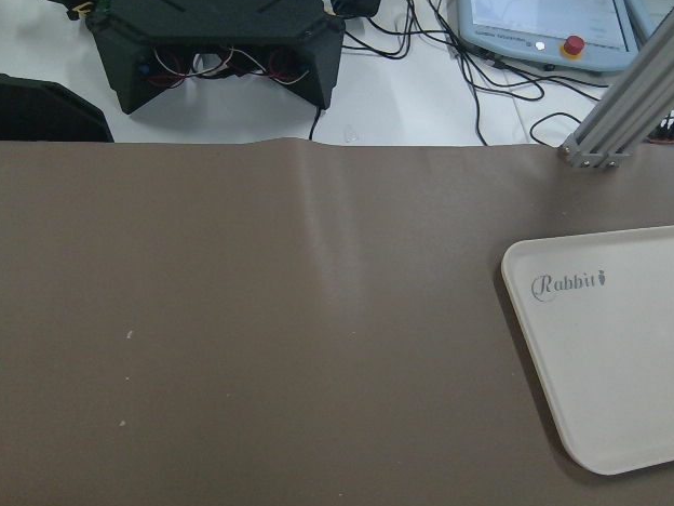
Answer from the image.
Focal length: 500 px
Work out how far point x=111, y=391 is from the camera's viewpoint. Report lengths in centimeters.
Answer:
approximately 39.7 centimeters
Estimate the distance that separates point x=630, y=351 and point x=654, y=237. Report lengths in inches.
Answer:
approximately 5.7 inches
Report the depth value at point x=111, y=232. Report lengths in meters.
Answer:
approximately 0.460 meters
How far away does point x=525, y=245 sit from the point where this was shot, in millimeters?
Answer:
approximately 506 millimeters
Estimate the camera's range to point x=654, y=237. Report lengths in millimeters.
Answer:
approximately 542 millimeters
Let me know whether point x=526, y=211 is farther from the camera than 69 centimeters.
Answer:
nope
